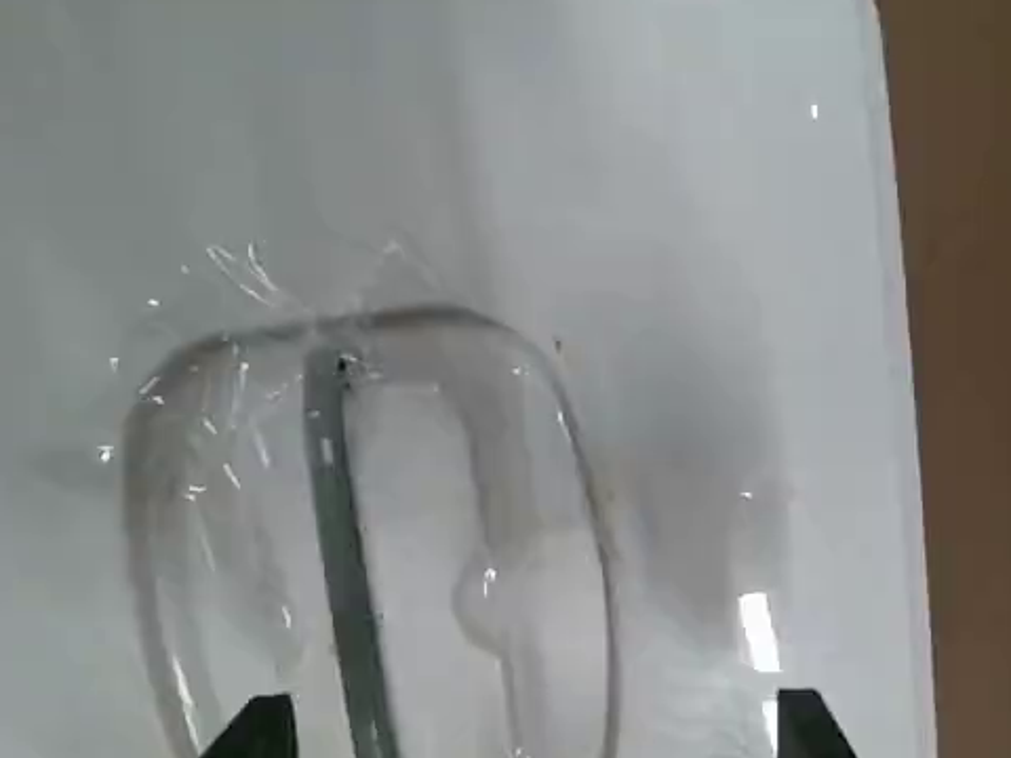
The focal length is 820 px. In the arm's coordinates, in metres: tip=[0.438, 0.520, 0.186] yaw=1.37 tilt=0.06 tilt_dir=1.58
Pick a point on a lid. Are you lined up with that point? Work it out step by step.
Lid: pixel (439, 281)
Going straight down, the gripper lands at: (543, 630)
Error right in the image ≈ -0.022 m
Error up in the image ≈ 0.081 m
Image right, in the arm's axes = (cos(yaw), sin(yaw)) = (cos(1.37), sin(1.37)) = (0.199, 0.980)
Image up, in the arm's axes = (-sin(yaw), cos(yaw)) = (-0.980, 0.199)
Move = error right × image right + error up × image up = -0.022 × (0.199, 0.980) + 0.081 × (-0.980, 0.199) = (-0.084, -0.005) m
Goal = tip + move = (0.438, 0.520) + (-0.084, -0.005) = (0.354, 0.515) m
Distance to move = √((-0.084)² + (-0.005)²) = 0.084 m
Lined up (within 0.02 m)? 0.084 ≥ 0.02, so no
